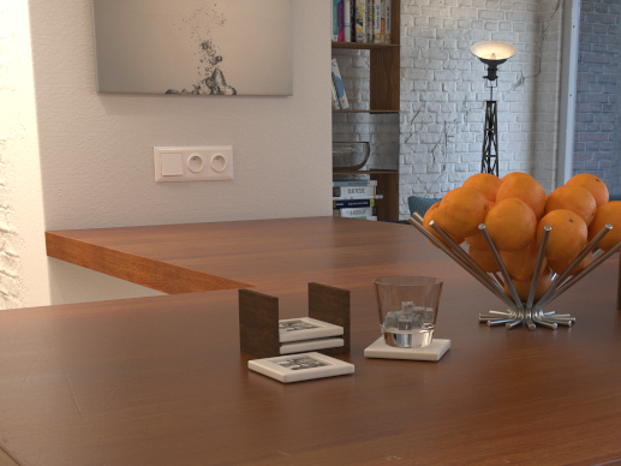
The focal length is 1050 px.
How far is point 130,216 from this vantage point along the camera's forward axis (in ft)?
10.8

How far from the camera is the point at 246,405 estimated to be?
3.62 feet

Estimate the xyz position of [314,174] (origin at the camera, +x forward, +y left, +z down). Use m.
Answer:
(3.61, -0.01, -0.19)

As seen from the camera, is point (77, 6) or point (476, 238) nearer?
point (476, 238)

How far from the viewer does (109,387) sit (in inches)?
46.9

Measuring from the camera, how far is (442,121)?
26.3 feet

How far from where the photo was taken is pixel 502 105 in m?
8.28

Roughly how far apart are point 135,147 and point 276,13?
63cm

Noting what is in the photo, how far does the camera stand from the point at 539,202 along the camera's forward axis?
4.86 ft

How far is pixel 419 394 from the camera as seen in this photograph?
1.14 m

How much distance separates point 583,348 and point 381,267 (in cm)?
90

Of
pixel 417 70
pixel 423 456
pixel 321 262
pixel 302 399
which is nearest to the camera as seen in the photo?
pixel 423 456

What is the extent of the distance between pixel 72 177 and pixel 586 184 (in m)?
2.00

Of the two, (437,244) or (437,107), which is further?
(437,107)

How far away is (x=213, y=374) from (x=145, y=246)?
148 cm

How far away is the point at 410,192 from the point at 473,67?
1.07 m

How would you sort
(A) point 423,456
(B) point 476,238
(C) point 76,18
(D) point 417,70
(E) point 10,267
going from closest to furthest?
(A) point 423,456, (B) point 476,238, (C) point 76,18, (E) point 10,267, (D) point 417,70

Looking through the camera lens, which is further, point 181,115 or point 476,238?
point 181,115

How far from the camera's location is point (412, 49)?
782 cm

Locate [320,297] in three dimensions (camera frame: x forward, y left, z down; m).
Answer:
(1.41, -0.01, 0.09)

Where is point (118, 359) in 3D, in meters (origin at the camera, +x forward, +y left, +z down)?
(1.34, 0.25, 0.16)

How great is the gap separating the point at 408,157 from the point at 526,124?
1156 millimetres

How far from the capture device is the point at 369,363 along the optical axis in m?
1.30
